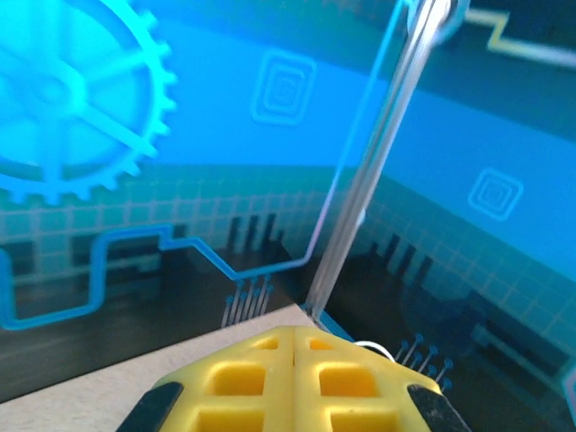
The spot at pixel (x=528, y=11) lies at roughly 22.1 in from the camera.
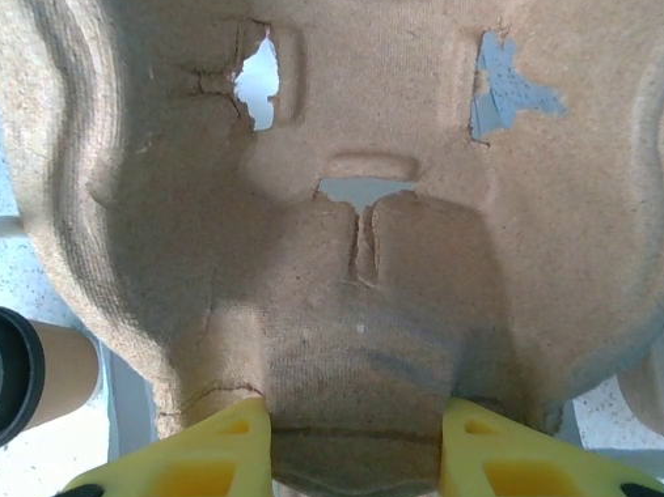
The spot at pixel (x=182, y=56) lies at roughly 3.2 in from the camera.
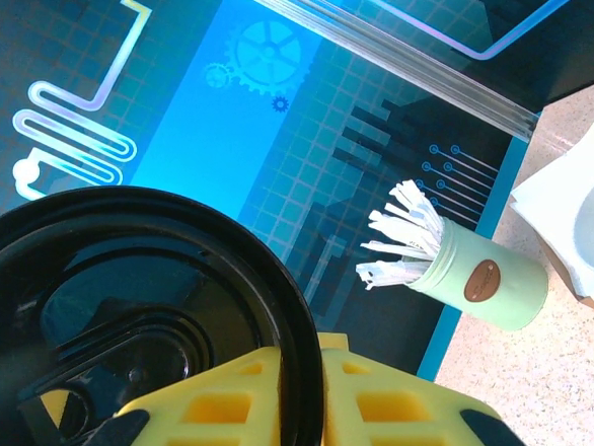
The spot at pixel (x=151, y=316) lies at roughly 4.1 in from the camera.
